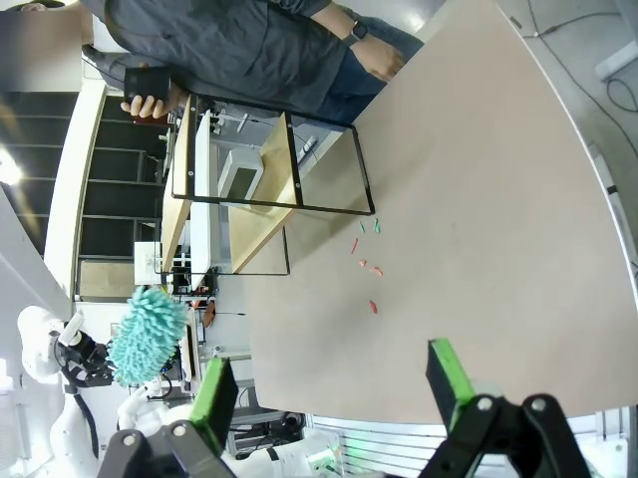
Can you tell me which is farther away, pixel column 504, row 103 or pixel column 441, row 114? pixel column 441, row 114
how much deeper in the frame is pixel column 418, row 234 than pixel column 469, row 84 14.2 cm
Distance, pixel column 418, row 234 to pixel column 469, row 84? 26.3 cm
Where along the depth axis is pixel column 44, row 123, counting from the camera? 370.1 cm
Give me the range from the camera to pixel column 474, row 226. 47.6 cm
